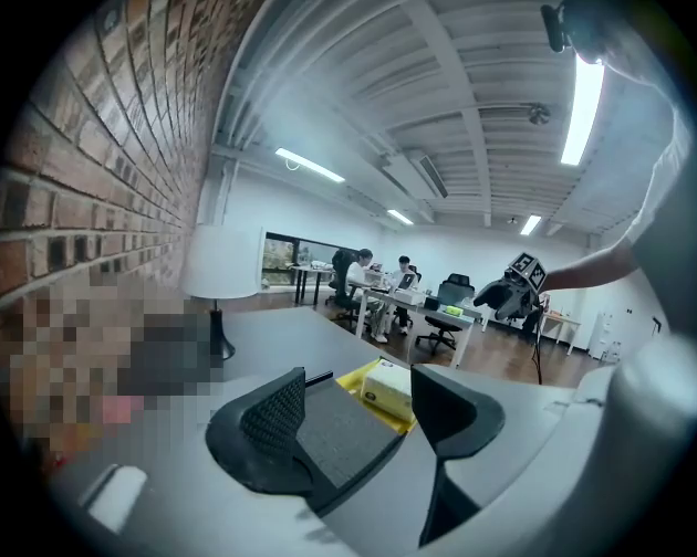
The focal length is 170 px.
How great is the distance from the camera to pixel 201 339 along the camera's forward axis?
427 millimetres

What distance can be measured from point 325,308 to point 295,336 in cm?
259.0

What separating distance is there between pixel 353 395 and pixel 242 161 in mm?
3331

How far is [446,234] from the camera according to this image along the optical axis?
4116mm

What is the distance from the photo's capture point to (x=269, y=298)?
10.079 feet

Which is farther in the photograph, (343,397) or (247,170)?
(247,170)

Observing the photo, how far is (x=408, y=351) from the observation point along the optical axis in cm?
202.7

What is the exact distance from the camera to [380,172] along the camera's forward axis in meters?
2.45

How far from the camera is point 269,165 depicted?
2356 mm

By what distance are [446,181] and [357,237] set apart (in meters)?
2.70

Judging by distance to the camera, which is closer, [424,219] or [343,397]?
[343,397]

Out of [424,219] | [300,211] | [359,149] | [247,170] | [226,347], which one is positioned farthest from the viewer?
[424,219]

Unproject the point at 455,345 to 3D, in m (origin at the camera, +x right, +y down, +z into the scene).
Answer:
(1.625, 1.023, 2.176)

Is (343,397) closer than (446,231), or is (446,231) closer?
(343,397)

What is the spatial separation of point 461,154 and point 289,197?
10.564ft

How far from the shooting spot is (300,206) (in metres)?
3.44

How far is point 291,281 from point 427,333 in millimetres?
3145

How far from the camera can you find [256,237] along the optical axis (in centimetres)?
302.9

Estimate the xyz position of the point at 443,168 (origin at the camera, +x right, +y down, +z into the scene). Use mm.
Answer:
(1582, -1866, 2282)

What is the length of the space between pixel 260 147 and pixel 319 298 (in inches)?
124.64

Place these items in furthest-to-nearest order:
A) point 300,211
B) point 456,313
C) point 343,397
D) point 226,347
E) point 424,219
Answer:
point 424,219, point 300,211, point 456,313, point 226,347, point 343,397

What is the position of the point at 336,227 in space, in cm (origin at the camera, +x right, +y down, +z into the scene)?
(-30.0, -132.8, 418.5)

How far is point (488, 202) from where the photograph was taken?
245.3cm
